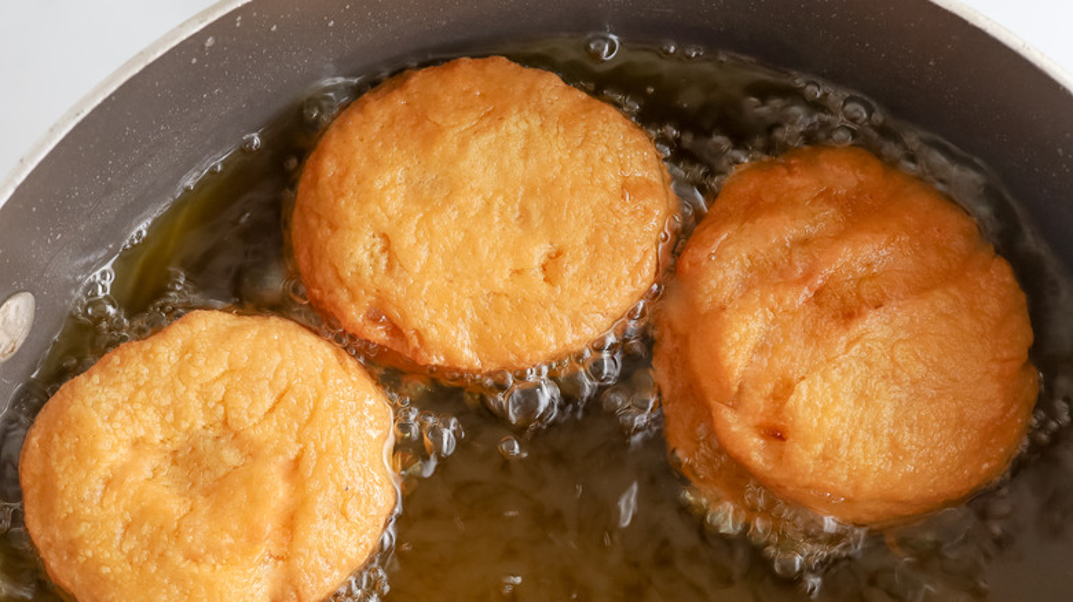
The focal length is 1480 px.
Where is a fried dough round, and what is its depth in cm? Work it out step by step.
Position in the image: (479, 217)
Edge pixels: (292, 223), (674, 209)
Size in pixels = √((674 − 292)² + (223 − 209)²) = 382 px
Physical size ≈ 9.3 cm
Distance = focal length × physical size / size in pixels = 1480 × 9.3 / 382 = 36.0 cm
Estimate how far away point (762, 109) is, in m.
0.385
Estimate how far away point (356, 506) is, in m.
0.348
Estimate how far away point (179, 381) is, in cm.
35.0
